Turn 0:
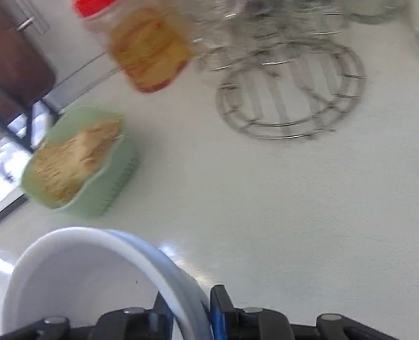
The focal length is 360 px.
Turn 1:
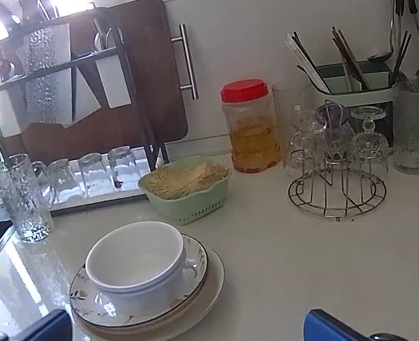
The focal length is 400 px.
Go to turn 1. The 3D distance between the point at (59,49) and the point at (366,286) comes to 606 millimeters.
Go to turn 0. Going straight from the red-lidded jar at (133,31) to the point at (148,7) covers 37 millimeters.
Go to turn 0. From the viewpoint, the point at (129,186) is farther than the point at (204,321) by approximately 291 millimeters.
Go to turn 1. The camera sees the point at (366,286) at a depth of 456 millimeters.
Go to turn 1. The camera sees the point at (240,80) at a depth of 819 millimeters.
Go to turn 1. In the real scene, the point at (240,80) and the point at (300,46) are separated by 163 millimeters, point to point.
